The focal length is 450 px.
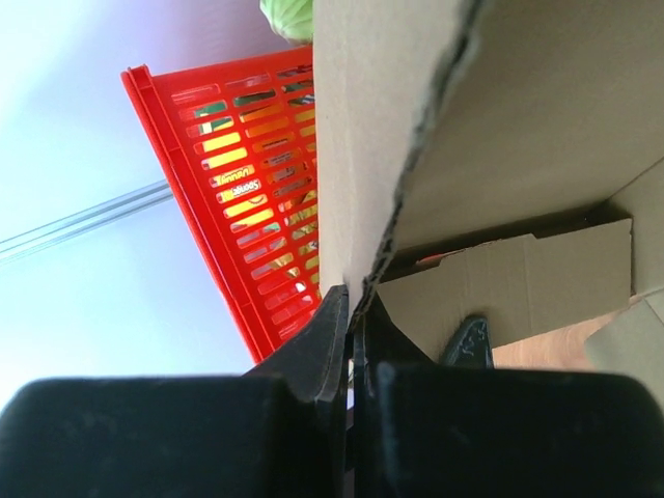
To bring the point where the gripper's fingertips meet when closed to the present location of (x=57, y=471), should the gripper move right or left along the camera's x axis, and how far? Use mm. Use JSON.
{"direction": "left", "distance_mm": 19}

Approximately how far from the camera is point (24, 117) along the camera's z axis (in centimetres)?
61.8

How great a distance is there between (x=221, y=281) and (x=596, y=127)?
0.323 m

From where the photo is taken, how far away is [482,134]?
0.146 metres

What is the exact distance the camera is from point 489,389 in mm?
33

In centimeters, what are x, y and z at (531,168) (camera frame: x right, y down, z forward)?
(8.4, -3.4, 18.2)

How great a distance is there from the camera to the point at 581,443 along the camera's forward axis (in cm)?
3.0

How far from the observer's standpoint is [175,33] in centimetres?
60.1

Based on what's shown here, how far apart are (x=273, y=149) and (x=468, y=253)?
254 mm

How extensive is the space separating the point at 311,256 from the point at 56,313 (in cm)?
63.4

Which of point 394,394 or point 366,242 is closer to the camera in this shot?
point 394,394

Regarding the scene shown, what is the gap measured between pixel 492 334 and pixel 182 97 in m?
0.333

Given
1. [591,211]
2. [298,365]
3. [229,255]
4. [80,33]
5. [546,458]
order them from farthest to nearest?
[80,33]
[229,255]
[591,211]
[298,365]
[546,458]

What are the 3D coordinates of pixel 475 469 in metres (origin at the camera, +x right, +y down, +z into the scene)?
(0.010, 0.015, 0.029)

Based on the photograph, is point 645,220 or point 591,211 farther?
point 591,211

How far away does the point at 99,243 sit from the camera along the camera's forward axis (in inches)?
34.41

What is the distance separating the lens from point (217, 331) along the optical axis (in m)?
0.834

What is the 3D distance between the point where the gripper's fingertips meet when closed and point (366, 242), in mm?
51

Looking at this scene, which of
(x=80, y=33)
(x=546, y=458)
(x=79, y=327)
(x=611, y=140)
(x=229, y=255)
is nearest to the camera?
(x=546, y=458)

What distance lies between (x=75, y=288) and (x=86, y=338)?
9.8 centimetres

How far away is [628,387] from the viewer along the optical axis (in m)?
0.032

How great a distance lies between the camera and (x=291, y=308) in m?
0.439

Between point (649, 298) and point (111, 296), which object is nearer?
point (649, 298)

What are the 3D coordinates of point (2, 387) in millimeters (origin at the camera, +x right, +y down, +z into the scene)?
(-571, 241, 793)

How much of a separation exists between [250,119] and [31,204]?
57.2cm

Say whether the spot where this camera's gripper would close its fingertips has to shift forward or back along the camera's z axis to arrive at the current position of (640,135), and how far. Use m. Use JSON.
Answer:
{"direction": "forward", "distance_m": 0.032}

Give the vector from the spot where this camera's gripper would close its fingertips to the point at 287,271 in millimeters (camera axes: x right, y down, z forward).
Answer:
(-43, 5, 291)
